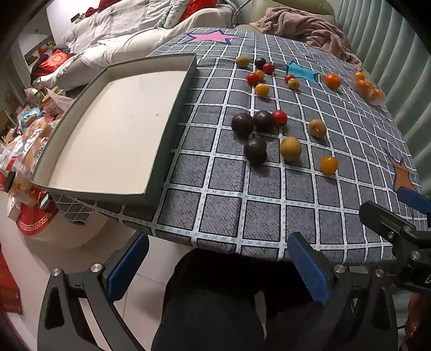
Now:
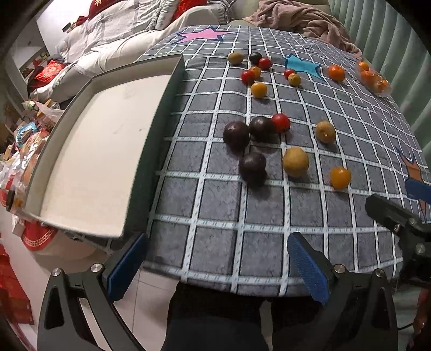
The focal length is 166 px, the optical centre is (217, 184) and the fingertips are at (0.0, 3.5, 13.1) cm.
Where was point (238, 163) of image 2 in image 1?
[243, 147]
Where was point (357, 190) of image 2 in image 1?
[344, 178]
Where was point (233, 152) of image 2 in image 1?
[239, 138]
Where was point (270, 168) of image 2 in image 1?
[269, 153]
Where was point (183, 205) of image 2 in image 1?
[195, 177]
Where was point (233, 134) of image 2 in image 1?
[240, 123]
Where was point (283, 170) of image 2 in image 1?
[280, 155]
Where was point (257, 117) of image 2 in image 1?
[259, 111]
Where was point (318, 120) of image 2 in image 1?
[311, 118]
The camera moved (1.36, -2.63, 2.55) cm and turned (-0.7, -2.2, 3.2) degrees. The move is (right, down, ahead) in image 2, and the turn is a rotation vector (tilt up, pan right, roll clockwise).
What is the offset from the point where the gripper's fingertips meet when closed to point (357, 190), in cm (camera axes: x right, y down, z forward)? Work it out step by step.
Match in image 1: (344, 178)
Lens distortion: too large to triangulate
Depth ≈ 13.6 cm
Right of the camera ≈ 15.6 cm
Down from the camera ≈ 0.7 cm
Offset = (right, down, depth) − fingertips = (15.6, 0.7, 13.6) − (0.0, 3.5, 13.1) = (15.6, -2.8, 0.5) cm
Between the fingers? no
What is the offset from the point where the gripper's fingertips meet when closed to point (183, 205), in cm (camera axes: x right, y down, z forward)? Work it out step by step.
Match in image 1: (195, 177)
Lens distortion: small
Corrected for the turn = (195, 177) rotated by (0.7, 2.2, -3.2) degrees = (201, 176)
Disparity in y = 176 − 205 = -29 px
Pixels from centre = 176 − 184 = -8 px
Depth = (focal length × move down − pixels from centre × move ahead) ÷ disparity = (166 × (-2.63) − (-8) × 2.55) ÷ (-29) = (-436.58 − (-20.4)) ÷ (-29) = -416.18 ÷ (-29) = 14.4 cm
Right of the camera = (x − centre x) × depth ÷ focal length = (183 − 217) × 14.4 ÷ 166 = -2.9 cm
Down from the camera = (y − centre y) × depth ÷ focal length = (205 − 184) × 14.4 ÷ 166 = 1.8 cm
Offset = (right, down, depth) − fingertips = (-2.9, 1.8, 14.4) − (0.0, 3.5, 13.1) = (-2.9, -1.7, 1.3) cm
Between the fingers? no
